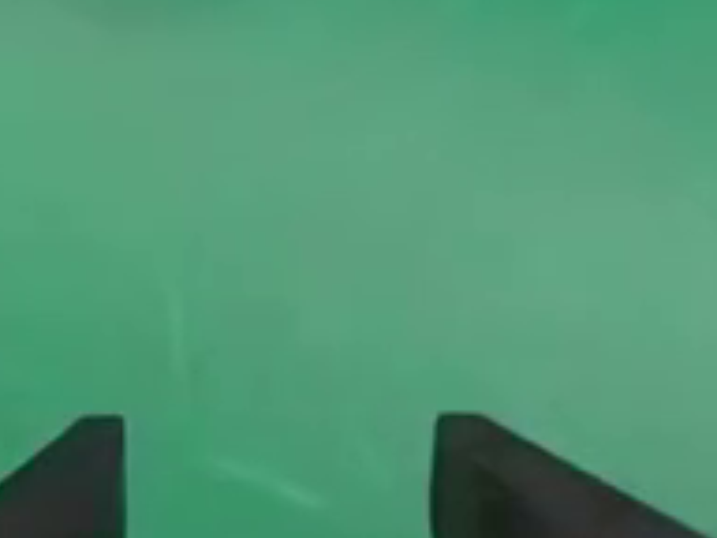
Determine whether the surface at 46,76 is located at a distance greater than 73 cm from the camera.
nope
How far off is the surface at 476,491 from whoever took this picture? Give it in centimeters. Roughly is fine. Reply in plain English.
The surface at 476,491 is at a depth of 10 cm.
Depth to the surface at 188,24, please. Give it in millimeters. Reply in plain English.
The distance between the lens and the surface at 188,24 is 359 mm.
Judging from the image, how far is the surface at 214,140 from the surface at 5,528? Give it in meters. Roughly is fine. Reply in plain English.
The real-world distance between the surface at 214,140 and the surface at 5,528 is approximately 0.27 m.
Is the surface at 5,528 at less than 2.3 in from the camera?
nope
